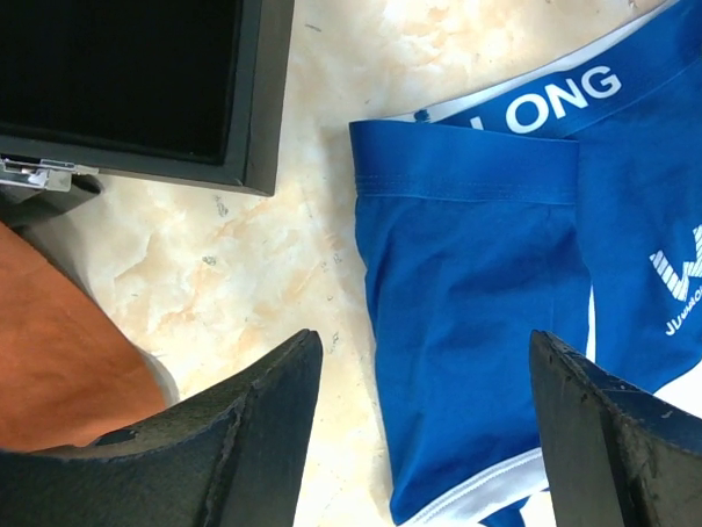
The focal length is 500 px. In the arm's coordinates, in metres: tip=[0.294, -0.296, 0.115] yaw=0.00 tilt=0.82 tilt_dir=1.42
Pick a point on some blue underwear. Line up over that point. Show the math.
Blue underwear: pixel (573, 206)
Going straight down, the gripper lands at: (394, 308)
Gap right in the picture: about 0.089 m
Gap up in the picture: about 0.049 m
Picture right, in the arm's axes = (cos(yaw), sin(yaw)) = (cos(0.00), sin(0.00)) = (1.000, 0.000)
Picture up, in the arm's axes = (-sin(yaw), cos(yaw)) = (0.000, 1.000)
Move = gap right * picture right + gap up * picture up = 0.089 * (1.000, 0.000) + 0.049 * (0.000, 1.000) = (0.089, 0.049) m
Target = tip + move = (0.294, -0.296) + (0.089, 0.049) = (0.383, -0.247) m
Length of the move = sqrt(0.089^2 + 0.049^2) = 0.102 m
Lined up before the move (within 0.02 m)? 0.102 >= 0.02, so no
